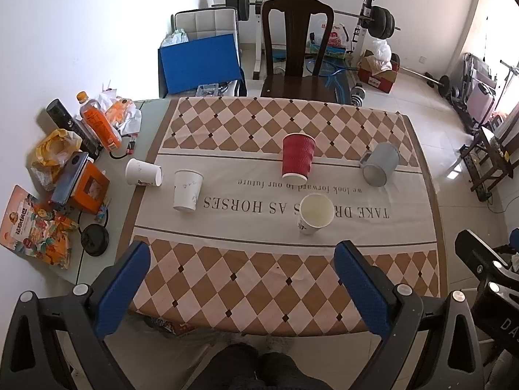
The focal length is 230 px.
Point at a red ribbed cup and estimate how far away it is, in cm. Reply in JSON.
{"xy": [297, 157], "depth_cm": 52.6}
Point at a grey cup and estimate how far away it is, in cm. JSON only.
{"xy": [380, 164], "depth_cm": 49.0}
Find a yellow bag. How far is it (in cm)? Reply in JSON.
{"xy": [52, 148], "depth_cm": 46.6}
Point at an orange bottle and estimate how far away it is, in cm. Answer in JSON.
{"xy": [98, 124], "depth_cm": 55.6}
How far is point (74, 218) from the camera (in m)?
0.547
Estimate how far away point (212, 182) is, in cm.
58.4
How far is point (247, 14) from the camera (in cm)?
159.8
